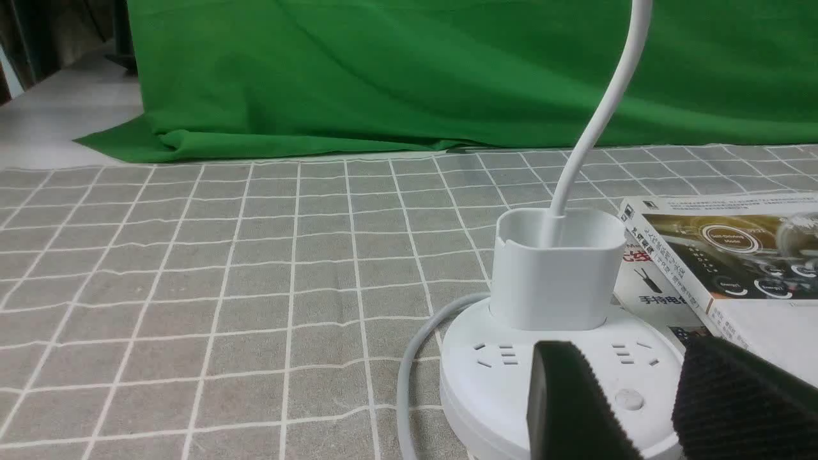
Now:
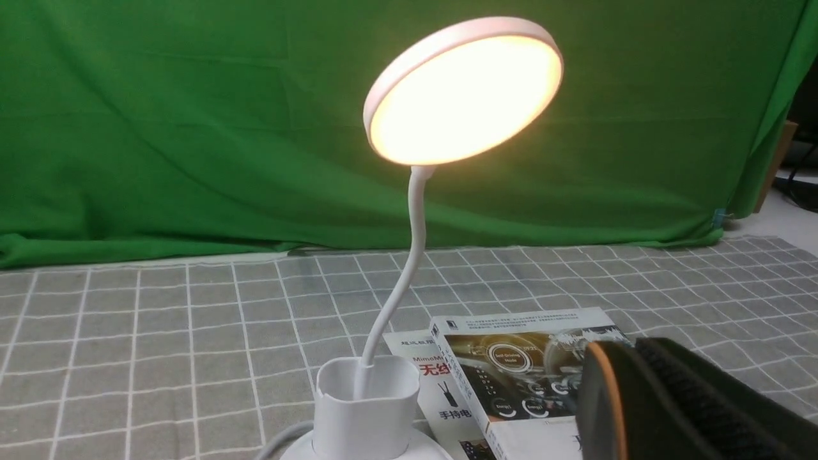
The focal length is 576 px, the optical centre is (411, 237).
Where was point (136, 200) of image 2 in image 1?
[295, 94]
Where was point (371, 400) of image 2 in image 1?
[564, 249]
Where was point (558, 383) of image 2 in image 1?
[801, 266]
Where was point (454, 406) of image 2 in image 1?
[657, 292]
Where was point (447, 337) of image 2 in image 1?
[647, 216]
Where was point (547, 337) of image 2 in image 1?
[777, 220]
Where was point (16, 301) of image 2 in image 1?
[185, 186]
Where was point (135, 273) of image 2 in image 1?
[296, 166]
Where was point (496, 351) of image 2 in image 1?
[711, 232]
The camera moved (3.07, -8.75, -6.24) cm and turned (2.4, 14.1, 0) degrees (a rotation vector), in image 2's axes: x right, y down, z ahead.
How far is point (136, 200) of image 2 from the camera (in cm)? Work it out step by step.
Match in image 1: (295, 94)
Lens distortion: small
Without the rotation = (295, 94) rotated by (-2.4, -14.1, 0) degrees = (138, 108)
Parallax in y = 108 - 200 = -92 px
Pixels from centre = 108 - 237 = -129 px
Depth = (focal length * move down - pixels from centre * move ahead) / parallax = (576 * (-8.75) - (-129) * (-6.24)) / (-92) = (-5040 - 804.96) / (-92) = -5844.96 / (-92) = 63.5 cm
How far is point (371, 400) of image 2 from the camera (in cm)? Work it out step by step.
Match in image 1: (564, 249)
Lens distortion: small
Without the rotation = (564, 249) rotated by (-2.4, -14.1, 0) degrees = (419, 272)
Parallax in y = 272 - 400 = -128 px
Pixels from centre = 272 - 237 = 35 px
Depth = (focal length * move down - pixels from centre * move ahead) / parallax = (576 * (-8.75) - 35 * (-6.24)) / (-128) = (-5040 - (-218.4)) / (-128) = -4821.6 / (-128) = 37.7 cm
